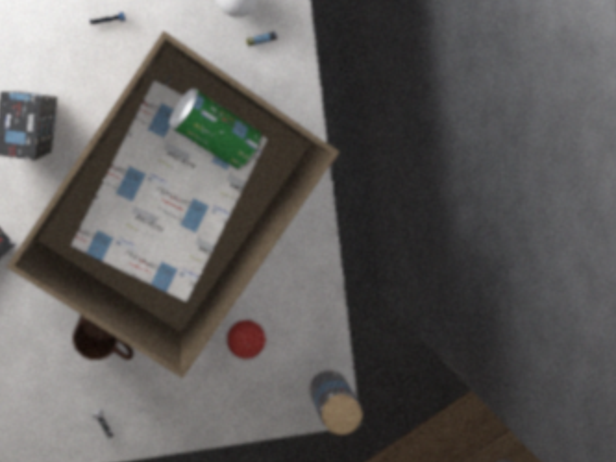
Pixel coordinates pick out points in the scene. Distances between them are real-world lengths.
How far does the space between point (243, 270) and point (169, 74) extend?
0.354 metres

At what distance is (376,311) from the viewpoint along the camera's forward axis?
8.276ft

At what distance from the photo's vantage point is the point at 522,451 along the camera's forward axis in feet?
7.590

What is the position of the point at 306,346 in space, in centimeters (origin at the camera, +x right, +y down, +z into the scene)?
(-0.4, 19.9, 154.5)

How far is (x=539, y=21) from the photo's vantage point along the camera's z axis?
1160mm

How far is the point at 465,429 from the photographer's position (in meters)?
2.605

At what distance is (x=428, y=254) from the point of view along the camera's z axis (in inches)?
74.52

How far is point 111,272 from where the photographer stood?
147.5 centimetres

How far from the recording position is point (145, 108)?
130.3cm

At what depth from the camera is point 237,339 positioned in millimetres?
1467

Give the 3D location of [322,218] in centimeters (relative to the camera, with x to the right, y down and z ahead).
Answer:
(2.4, -2.0, 151.5)

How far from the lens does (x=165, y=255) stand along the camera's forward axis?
131.4 cm

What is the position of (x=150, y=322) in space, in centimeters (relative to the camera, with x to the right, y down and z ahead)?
(-25.5, 14.8, 143.7)
